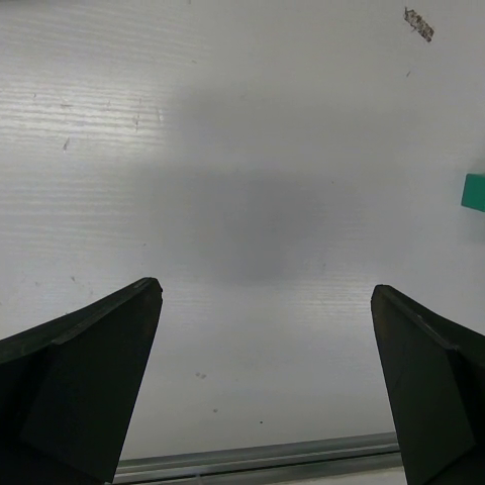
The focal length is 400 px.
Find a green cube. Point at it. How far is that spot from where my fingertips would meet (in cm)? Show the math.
Where the fingertips would meet: at (263, 290), depth: about 14.9 cm
Green cube: at (480, 186), depth: about 33.9 cm
Ahead = object depth - fingertip depth = 33.9 - 14.9 = 19.0 cm
Right of the fingertips: about 17.8 cm
Down from the fingertips: about -6.8 cm
Straight-line distance = sqrt(ahead^2 + right^2 + down^2) = sqrt(19.0^2 + 17.8^2 + (-6.8)^2) = 26.9 cm
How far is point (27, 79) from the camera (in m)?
0.25
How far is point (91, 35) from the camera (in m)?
0.26
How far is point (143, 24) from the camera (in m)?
0.26
